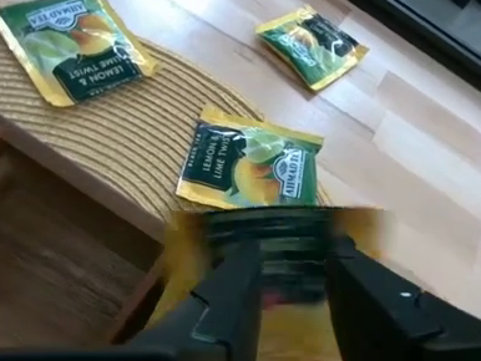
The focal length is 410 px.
Query: distance gripper fingertips→the yellow-green sachet? Roughly is fine. Reply in plain English.
Result: The gap is 19 cm.
